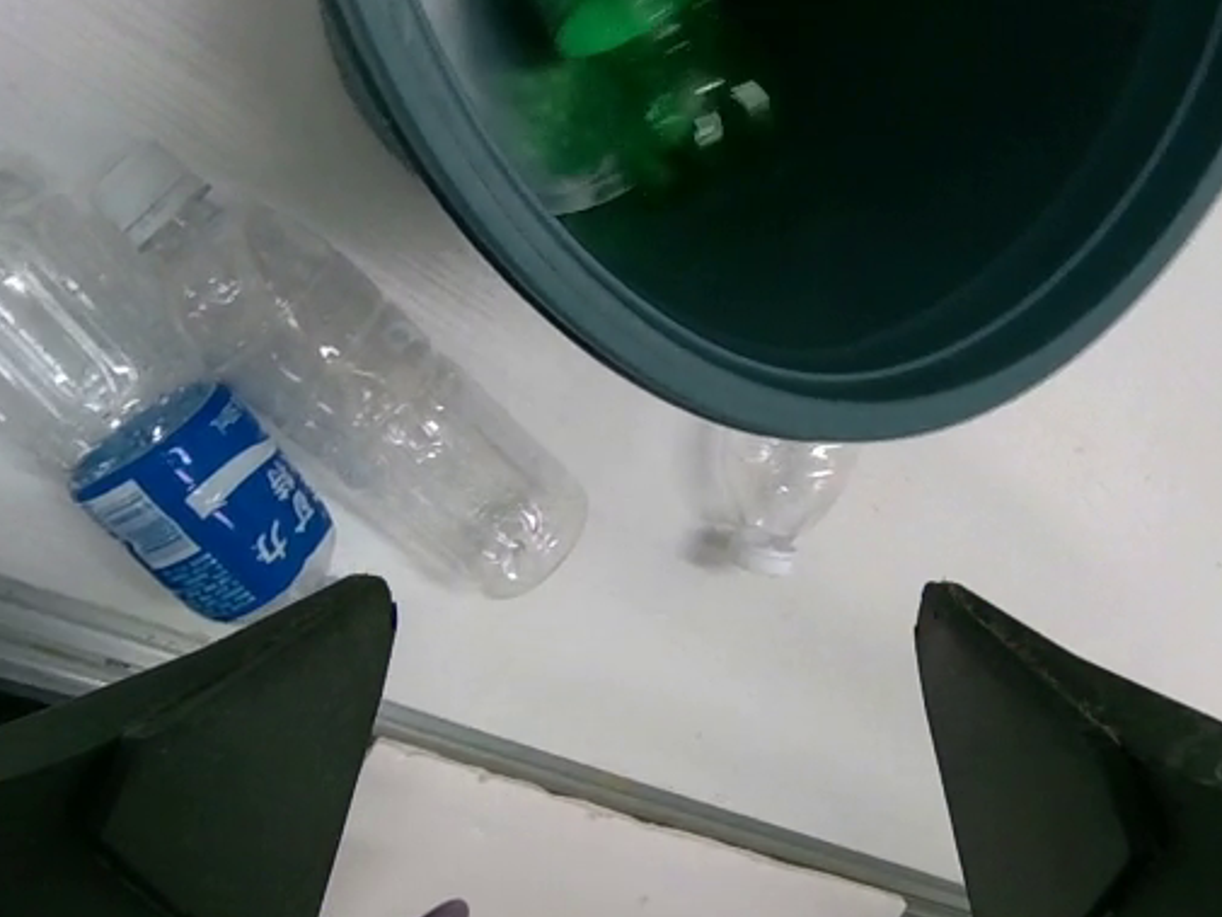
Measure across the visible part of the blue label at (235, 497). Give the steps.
Physical size ≈ 5.9 cm
Endpoints: (147, 567), (284, 459)
Size in pixels = √((284 - 147)² + (567 - 459)²) = 174 px
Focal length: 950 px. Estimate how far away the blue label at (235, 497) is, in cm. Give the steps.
Distance from the camera = focal length × physical size / size in pixels = 950 × 5.9 / 174 = 32.2 cm
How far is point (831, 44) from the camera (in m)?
0.345
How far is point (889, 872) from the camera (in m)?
0.647
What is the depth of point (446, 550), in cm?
40.5
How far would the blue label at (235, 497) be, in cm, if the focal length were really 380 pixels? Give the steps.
Distance from the camera = focal length × physical size / size in pixels = 380 × 5.9 / 174 = 12.9 cm
